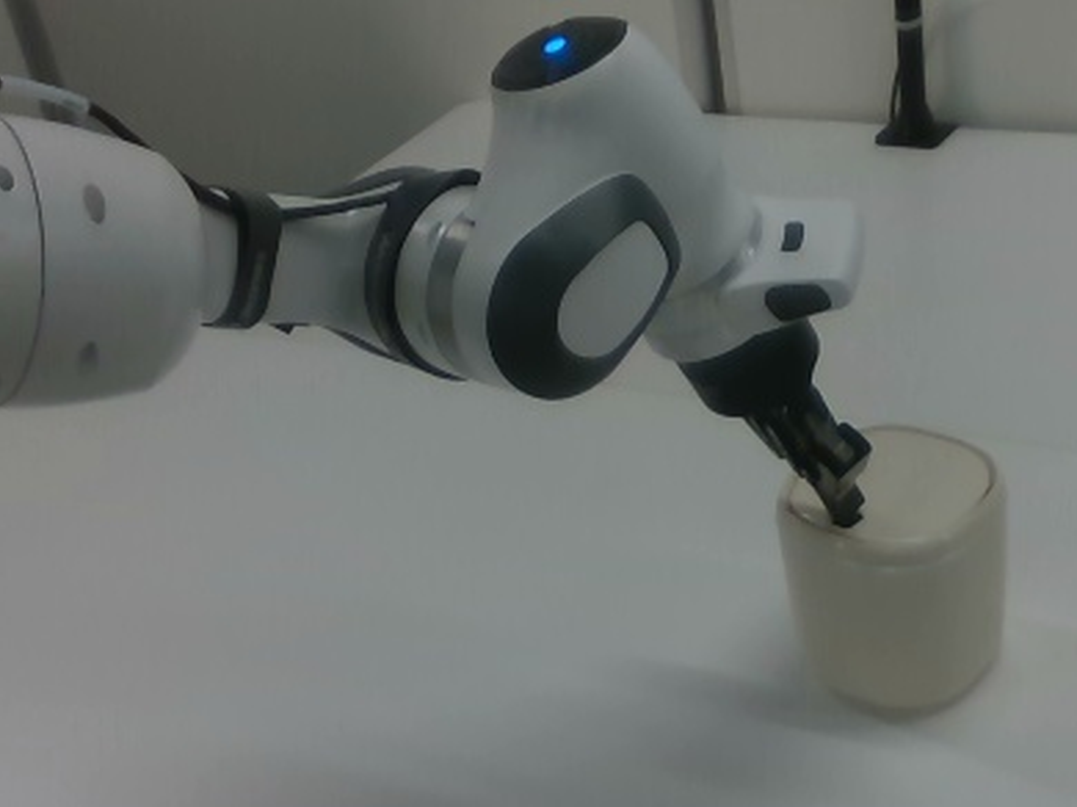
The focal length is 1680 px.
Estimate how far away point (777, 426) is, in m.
0.935
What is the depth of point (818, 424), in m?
0.920
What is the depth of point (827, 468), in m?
0.921
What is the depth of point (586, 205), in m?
0.765
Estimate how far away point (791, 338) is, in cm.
89.0
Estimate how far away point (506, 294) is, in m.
0.751
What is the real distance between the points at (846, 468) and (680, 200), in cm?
19.2
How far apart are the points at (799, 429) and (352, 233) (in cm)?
26.3
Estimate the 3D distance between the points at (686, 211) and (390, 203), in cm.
14.5
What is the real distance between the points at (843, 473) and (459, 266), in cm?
26.0
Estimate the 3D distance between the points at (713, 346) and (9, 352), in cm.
37.5
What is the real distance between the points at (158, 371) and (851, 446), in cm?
40.3
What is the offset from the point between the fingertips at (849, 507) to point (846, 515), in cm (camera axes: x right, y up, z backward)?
-0.3, -0.5, 1.6
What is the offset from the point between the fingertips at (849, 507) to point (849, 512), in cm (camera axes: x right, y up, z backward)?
-0.2, -0.3, 1.8
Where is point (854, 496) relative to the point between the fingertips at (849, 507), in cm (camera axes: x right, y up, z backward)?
0.1, 0.7, 2.1
